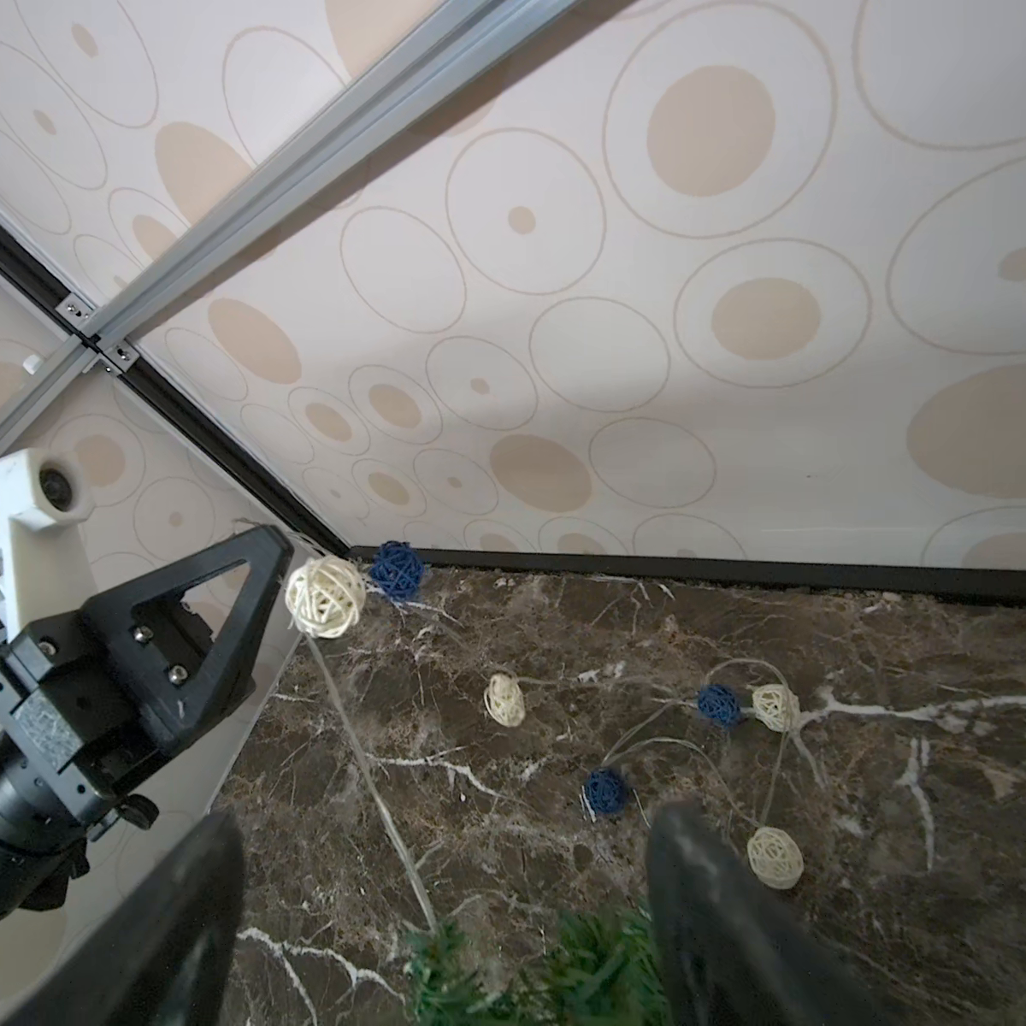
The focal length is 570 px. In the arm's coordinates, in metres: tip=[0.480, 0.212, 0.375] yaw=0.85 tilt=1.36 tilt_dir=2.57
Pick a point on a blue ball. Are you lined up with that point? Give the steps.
Blue ball: at (604, 788)
Spot straight below the gripper: below the image
Gap right in the image: about -0.089 m
Gap up in the image: about 0.165 m
Image right, in the arm's axes = (cos(yaw), sin(yaw)) = (cos(0.85), sin(0.85)) = (0.660, 0.751)
Image up, in the arm's axes = (-sin(yaw), cos(yaw)) = (-0.751, 0.660)
Move = gap right * image right + gap up * image up = -0.089 * (0.660, 0.751) + 0.165 * (-0.751, 0.660) = (-0.183, 0.042) m
Goal = tip + move = (0.480, 0.212) + (-0.183, 0.042) = (0.297, 0.254) m
Length of the move = sqrt((-0.183)^2 + 0.042^2) = 0.188 m
Lined up (within 0.02 m)? 0.188 >= 0.02, so no
